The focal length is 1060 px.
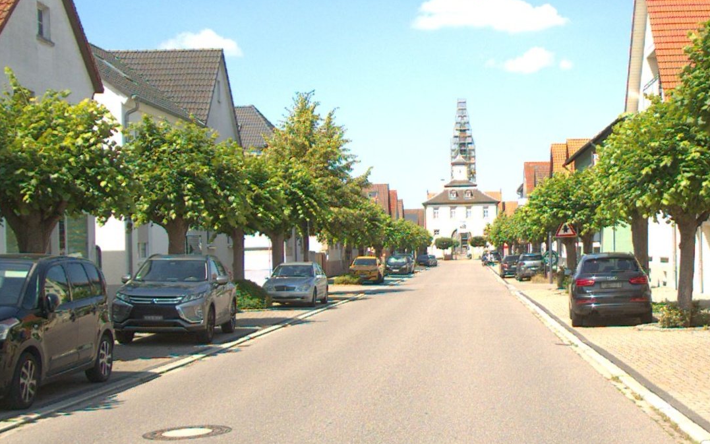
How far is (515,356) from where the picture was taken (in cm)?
1647

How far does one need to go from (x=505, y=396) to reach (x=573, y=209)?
2835 cm

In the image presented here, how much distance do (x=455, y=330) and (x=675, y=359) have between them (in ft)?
25.2

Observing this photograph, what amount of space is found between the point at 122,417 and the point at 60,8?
1941 centimetres

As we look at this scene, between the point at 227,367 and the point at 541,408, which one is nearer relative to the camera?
the point at 541,408

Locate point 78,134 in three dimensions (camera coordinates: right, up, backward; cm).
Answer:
(-443, 134, -1780)

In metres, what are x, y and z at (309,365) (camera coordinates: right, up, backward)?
(-0.66, -2.01, -15.68)

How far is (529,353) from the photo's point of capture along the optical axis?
56.3 ft

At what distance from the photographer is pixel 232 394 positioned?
12.6 m

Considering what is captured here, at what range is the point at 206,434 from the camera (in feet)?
31.5

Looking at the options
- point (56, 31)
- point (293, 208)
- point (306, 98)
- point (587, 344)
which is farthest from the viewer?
point (306, 98)

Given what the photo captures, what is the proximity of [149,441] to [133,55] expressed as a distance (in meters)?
37.2

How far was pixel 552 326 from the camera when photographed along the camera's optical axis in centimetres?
2435

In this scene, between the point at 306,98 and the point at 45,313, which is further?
the point at 306,98

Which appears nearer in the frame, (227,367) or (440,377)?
(440,377)

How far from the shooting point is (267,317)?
29760 millimetres

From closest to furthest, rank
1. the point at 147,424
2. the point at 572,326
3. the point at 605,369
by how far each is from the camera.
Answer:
the point at 147,424 → the point at 605,369 → the point at 572,326

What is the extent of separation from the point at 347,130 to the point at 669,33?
571 inches

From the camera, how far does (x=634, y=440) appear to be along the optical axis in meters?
8.86

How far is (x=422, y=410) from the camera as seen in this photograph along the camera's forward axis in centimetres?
1049

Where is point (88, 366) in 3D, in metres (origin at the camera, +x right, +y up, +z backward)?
(-3.35, -1.74, -13.76)

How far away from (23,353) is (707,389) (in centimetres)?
767

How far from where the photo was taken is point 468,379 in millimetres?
13281
